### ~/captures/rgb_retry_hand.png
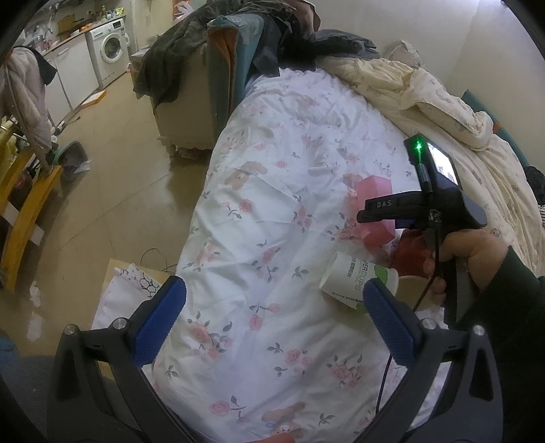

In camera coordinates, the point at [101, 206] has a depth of 0.765 m.
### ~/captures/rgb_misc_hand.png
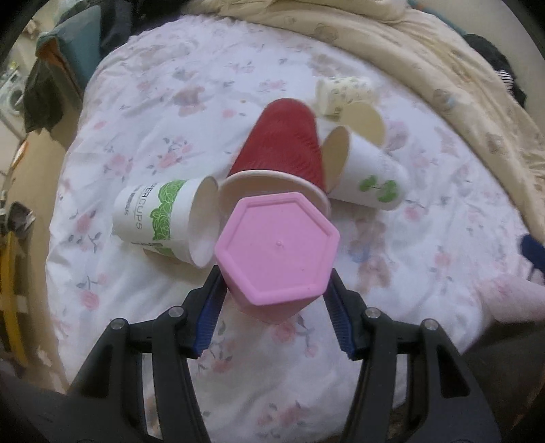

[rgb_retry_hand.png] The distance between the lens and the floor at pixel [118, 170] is 0.878 m.
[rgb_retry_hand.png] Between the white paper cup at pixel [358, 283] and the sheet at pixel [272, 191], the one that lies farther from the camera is the sheet.
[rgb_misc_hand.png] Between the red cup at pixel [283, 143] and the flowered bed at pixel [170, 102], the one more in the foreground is the red cup.
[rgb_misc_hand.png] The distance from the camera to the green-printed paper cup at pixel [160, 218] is 0.128 m.
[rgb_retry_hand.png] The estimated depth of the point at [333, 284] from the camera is 0.222 m.
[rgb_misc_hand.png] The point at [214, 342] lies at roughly 0.150 m from the camera.
